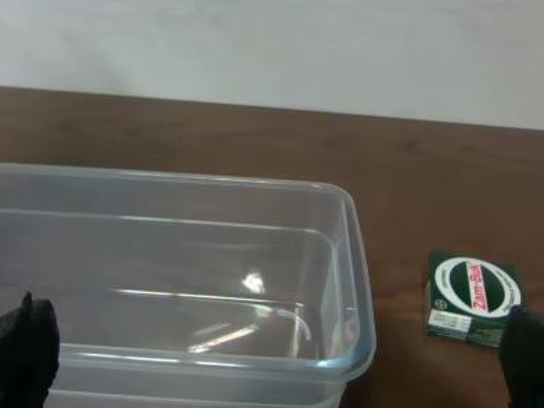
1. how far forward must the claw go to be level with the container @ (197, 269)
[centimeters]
17.9 centimeters
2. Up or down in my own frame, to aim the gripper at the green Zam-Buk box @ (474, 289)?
Down
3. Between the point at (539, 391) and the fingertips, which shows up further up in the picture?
The fingertips
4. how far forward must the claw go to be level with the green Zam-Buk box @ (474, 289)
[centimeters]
17.1 centimeters
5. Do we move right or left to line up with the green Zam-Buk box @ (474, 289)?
Right
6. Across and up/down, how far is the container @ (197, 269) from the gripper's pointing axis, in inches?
Left: 2.2 inches; down: 4.5 inches
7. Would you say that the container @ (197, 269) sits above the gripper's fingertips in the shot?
Yes
